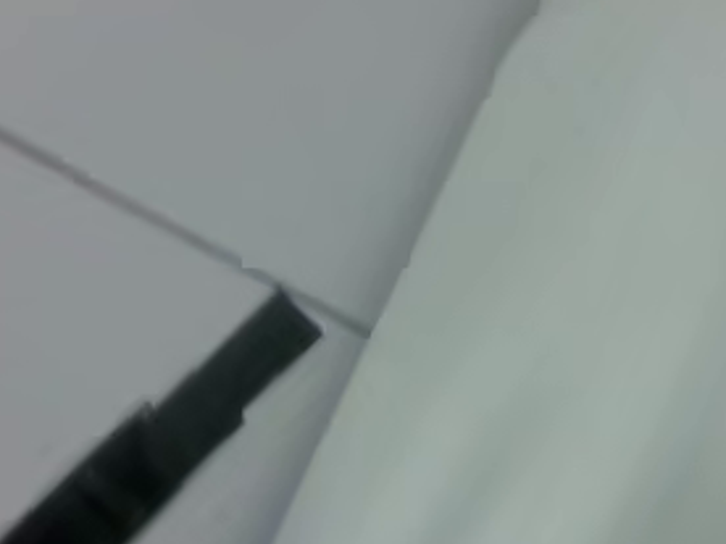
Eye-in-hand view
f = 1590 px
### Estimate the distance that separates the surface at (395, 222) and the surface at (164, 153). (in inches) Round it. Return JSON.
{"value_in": 5}

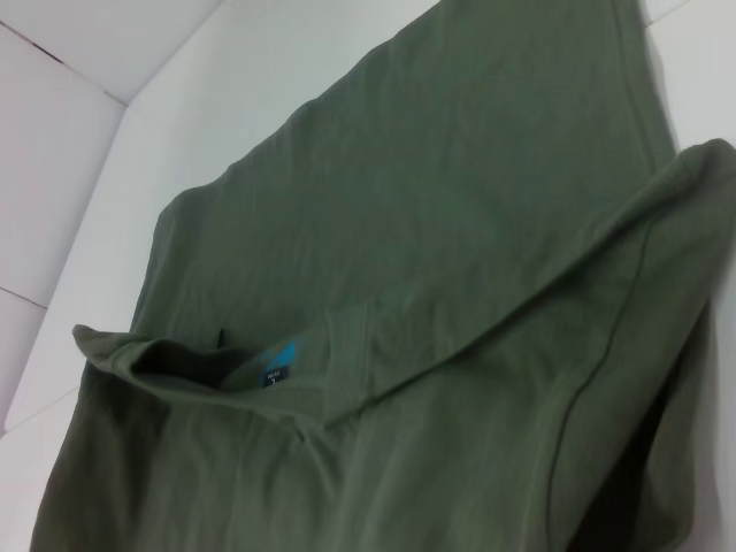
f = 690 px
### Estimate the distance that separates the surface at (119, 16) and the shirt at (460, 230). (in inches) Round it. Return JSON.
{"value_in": 34}

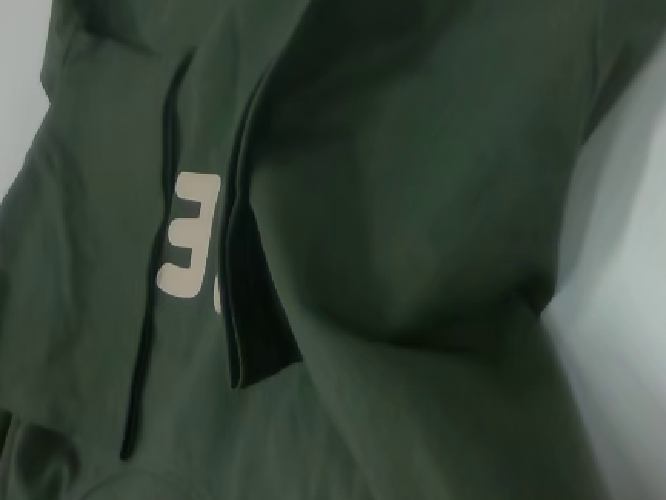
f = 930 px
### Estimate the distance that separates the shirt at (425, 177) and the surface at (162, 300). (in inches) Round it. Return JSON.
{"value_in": 7}

